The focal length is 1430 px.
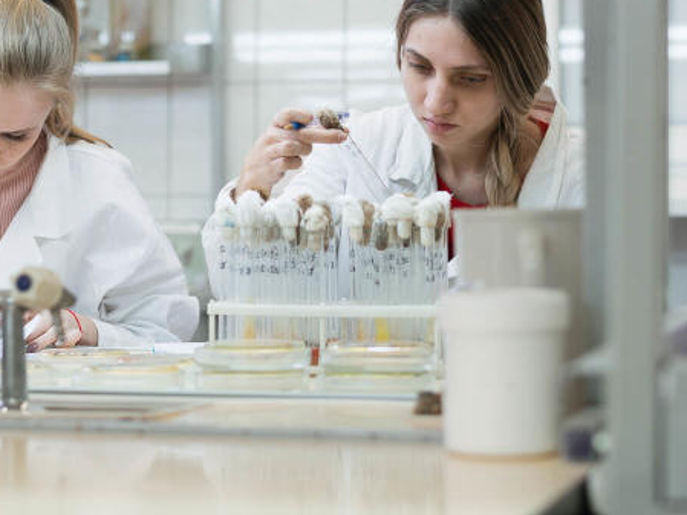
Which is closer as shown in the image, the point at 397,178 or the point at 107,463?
the point at 107,463

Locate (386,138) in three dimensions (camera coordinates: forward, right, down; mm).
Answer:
(2680, 80, -223)

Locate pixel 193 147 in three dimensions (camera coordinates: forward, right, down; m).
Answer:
(4.19, -0.44, -0.32)

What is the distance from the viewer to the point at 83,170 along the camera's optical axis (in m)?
2.76

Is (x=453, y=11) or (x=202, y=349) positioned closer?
(x=202, y=349)

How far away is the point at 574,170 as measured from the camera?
2.45 metres

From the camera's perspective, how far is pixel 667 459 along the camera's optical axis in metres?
0.95

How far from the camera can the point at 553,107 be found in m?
2.58

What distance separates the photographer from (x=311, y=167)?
2.69 metres

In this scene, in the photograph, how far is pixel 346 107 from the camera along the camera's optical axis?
13.4 ft

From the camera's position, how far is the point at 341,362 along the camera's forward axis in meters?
1.57

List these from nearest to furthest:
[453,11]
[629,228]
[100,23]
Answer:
[629,228] < [453,11] < [100,23]

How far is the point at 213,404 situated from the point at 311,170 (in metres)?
1.23

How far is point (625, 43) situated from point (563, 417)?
363 millimetres

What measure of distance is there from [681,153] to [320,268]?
6.59ft

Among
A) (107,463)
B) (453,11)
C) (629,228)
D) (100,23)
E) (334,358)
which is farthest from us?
(100,23)

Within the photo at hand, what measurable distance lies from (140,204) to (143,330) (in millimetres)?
271

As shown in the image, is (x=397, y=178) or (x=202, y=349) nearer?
(x=202, y=349)

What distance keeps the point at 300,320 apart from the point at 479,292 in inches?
26.3

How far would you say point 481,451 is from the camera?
3.76 ft

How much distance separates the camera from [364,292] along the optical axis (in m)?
1.79

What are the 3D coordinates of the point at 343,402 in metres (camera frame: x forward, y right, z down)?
(1.50, 0.00, 0.15)

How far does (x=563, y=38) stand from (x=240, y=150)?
97 centimetres
